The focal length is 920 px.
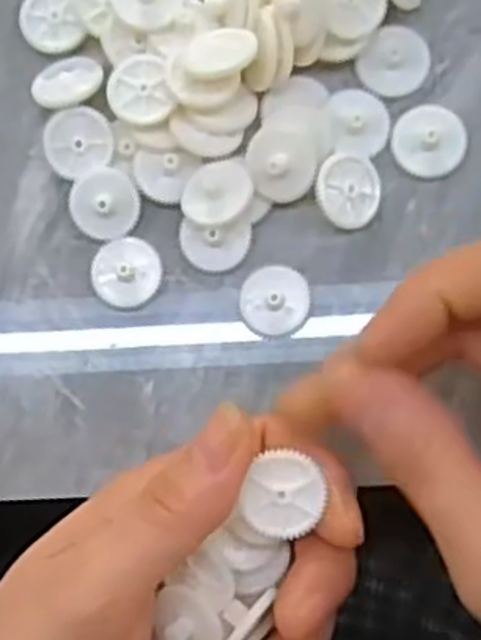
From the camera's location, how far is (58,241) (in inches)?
11.34

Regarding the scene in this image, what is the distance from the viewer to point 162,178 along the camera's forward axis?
28.3 cm

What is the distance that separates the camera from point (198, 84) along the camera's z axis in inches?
10.81

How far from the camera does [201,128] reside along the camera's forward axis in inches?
11.02

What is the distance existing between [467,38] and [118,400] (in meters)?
0.152

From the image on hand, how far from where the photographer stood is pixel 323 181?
27.2 centimetres

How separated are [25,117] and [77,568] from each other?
0.493ft

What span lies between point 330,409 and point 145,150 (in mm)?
107

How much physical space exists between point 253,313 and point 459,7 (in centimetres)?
11.2

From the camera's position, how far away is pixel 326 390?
22.2 centimetres

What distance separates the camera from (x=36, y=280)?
0.287 meters

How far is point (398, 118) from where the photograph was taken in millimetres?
284

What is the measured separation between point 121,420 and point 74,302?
40 millimetres

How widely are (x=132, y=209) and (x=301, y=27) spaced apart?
2.81 inches

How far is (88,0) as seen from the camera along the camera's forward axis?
0.942ft

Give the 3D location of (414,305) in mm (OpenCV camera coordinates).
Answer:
(38, -3, 203)

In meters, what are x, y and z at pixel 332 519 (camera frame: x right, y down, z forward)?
(0.022, 0.048, 0.220)

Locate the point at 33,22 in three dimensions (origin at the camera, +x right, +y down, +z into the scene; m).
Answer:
(-0.064, -0.091, 0.291)
